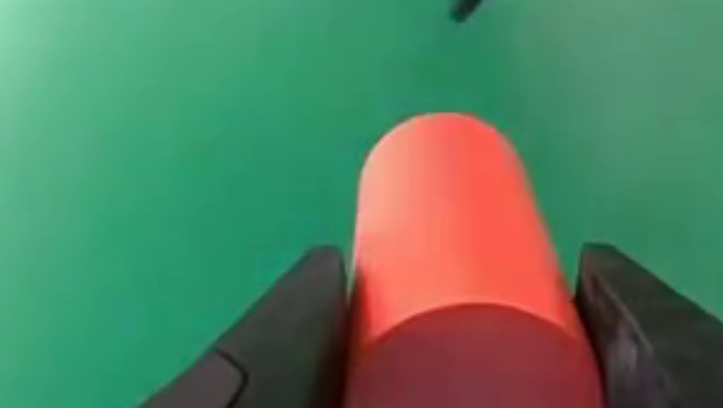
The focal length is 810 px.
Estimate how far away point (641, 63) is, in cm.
32.7
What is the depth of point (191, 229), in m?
0.301
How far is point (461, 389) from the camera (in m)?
0.087
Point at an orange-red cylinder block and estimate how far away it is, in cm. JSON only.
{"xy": [456, 281], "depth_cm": 8.9}
